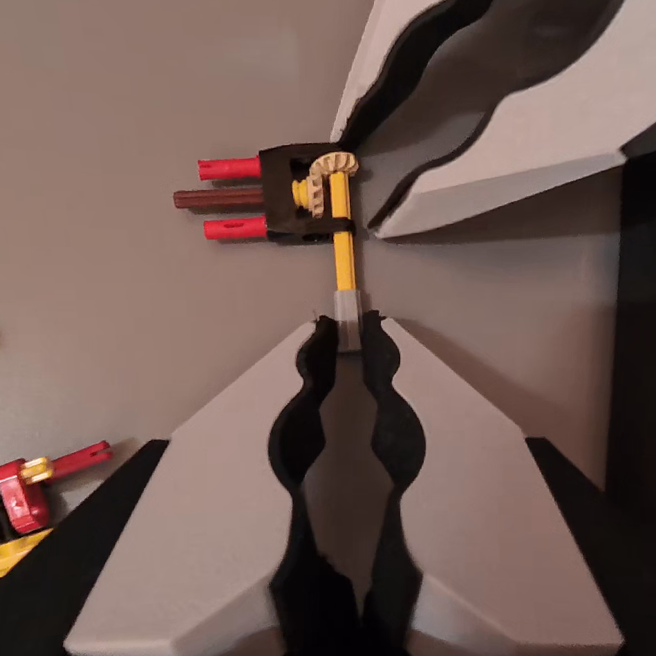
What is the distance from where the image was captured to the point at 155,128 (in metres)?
0.162

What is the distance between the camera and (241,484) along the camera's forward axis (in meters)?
0.085

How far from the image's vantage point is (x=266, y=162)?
15.2 cm

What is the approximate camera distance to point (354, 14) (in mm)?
172

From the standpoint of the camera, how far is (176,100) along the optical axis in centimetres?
16.4

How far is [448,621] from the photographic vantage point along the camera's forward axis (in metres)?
0.063

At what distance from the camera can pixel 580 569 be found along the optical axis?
0.225ft

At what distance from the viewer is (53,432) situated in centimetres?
14.5

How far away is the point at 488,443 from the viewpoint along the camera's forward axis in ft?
0.304
